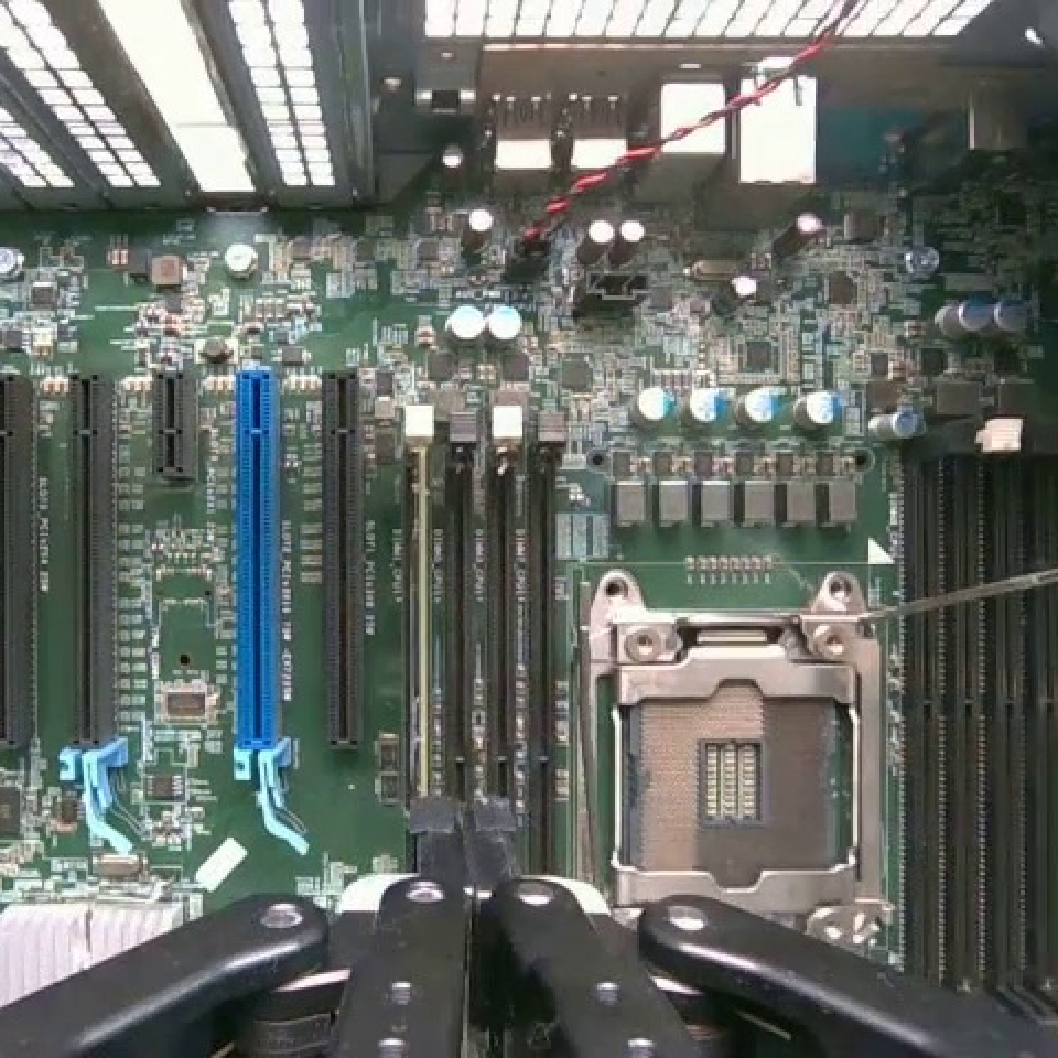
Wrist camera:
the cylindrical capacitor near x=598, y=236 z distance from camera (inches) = 8
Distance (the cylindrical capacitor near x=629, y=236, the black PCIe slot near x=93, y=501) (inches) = 6
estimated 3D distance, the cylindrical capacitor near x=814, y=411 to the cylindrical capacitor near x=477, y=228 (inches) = 4
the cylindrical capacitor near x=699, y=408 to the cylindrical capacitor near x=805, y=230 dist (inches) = 2
